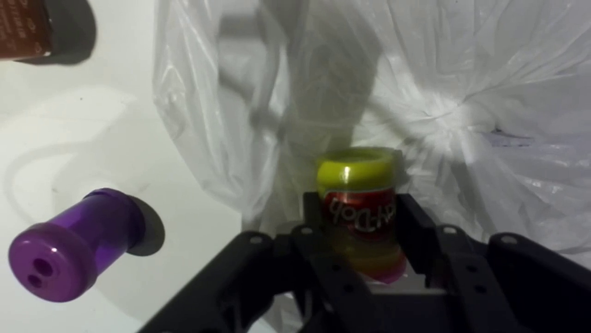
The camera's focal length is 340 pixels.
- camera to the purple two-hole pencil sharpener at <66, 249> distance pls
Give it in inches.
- Looks like 6.8 inches.
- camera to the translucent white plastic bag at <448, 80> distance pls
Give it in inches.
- Looks like 6.2 inches.
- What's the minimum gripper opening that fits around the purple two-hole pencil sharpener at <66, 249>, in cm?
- About 4.0 centimeters, judging by the image.
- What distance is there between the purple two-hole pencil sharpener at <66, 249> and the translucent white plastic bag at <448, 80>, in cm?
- Approximately 20.6 centimeters.
